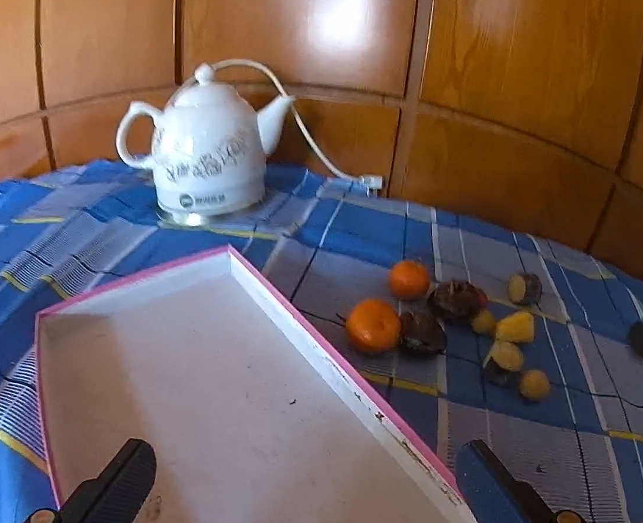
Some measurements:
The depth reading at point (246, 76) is 0.53 meters.
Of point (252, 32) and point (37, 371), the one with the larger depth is point (252, 32).
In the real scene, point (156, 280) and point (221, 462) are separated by 0.17 meters, point to point.
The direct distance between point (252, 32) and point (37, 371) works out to 0.55 meters.
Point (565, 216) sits 0.53 meters from the camera.
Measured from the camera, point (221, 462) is 0.18 meters away.
